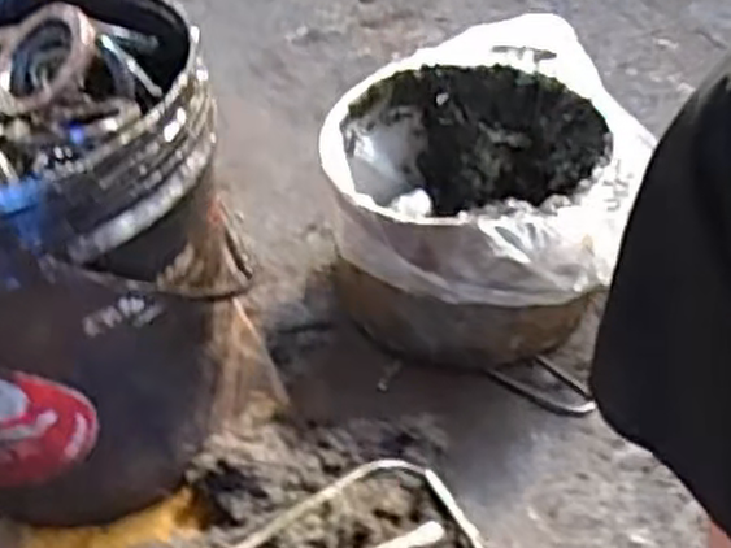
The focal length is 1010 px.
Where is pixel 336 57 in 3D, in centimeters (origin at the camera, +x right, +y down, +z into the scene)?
(-4.1, -32.1, 148.7)

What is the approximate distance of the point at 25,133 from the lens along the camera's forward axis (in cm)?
74.2

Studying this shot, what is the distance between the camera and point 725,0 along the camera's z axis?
5.051 feet

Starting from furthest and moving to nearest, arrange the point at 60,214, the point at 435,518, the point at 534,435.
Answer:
the point at 534,435
the point at 435,518
the point at 60,214

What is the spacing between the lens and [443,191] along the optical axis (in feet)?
3.74

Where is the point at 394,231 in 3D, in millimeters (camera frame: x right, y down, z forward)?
(26, -38, 890)

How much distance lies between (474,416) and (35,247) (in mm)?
459

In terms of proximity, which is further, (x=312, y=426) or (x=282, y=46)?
(x=282, y=46)

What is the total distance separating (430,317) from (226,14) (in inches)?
32.09

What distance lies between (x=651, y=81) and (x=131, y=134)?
0.91m

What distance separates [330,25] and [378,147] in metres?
0.54

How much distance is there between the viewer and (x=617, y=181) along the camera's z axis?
0.93m

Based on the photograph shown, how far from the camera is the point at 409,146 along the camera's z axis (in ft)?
3.71

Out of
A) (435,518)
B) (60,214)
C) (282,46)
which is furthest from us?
(282,46)

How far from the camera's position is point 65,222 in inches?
26.70

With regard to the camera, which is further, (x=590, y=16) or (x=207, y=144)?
(x=590, y=16)

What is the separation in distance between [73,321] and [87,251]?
69mm

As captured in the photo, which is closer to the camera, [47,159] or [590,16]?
[47,159]

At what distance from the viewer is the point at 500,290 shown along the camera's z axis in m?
0.91

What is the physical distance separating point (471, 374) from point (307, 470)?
0.20m

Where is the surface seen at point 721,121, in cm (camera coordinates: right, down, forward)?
(18.4, -7.9, 50.1)

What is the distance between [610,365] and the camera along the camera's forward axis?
0.66 m

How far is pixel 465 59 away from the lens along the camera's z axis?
1.10 metres
